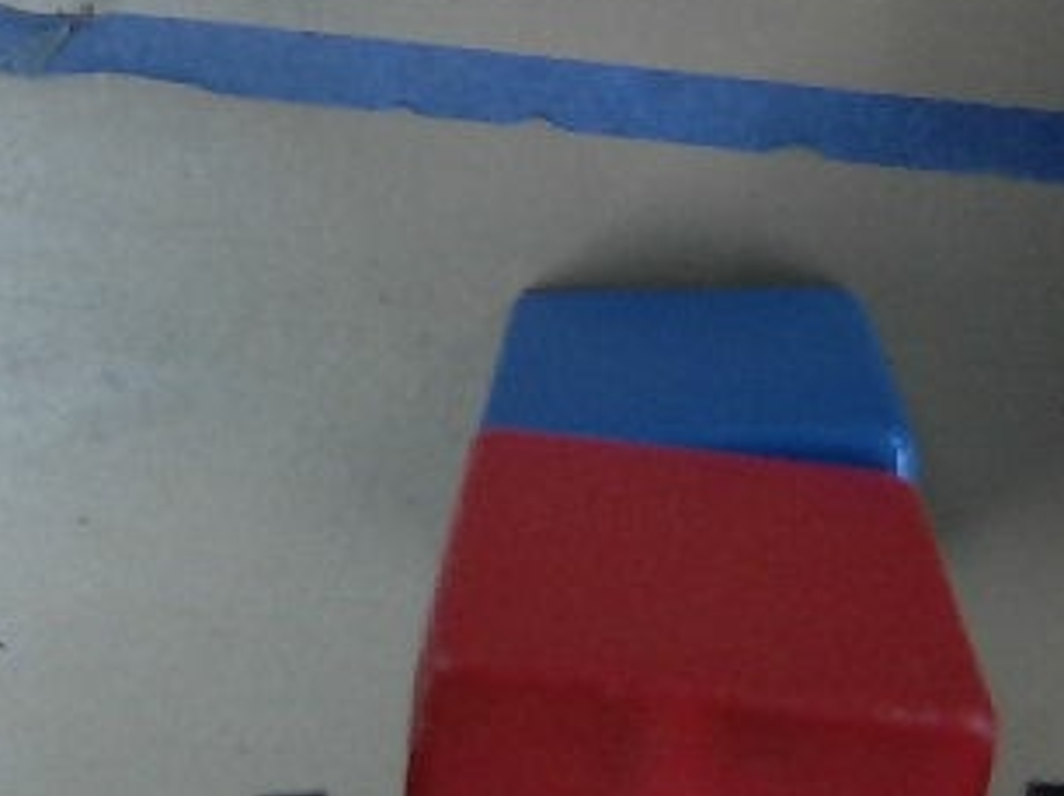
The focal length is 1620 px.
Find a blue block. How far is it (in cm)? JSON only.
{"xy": [749, 370], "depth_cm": 19.7}
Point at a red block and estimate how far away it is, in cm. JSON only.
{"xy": [704, 717], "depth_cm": 13.6}
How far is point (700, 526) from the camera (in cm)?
16.1
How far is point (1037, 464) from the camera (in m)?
0.232
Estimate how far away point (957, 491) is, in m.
0.234
